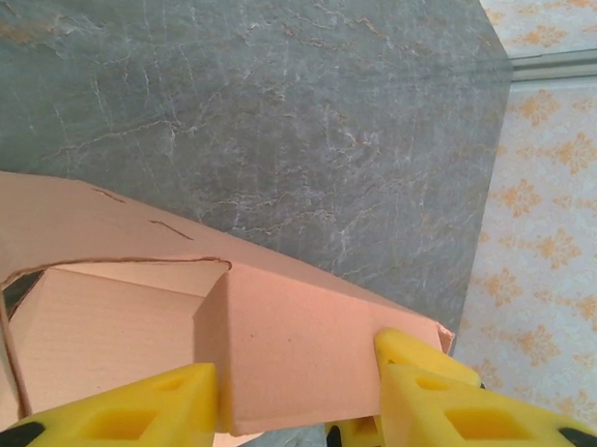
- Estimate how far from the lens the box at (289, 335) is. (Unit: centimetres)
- 10.6 cm.
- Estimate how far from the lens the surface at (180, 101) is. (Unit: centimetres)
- 20.5 cm.
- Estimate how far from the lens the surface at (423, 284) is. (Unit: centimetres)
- 47.6 cm.
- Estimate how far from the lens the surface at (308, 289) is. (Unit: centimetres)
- 12.1 cm.
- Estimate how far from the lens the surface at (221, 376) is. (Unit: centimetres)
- 8.8 cm.
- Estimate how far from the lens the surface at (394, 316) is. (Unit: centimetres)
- 16.5 cm.
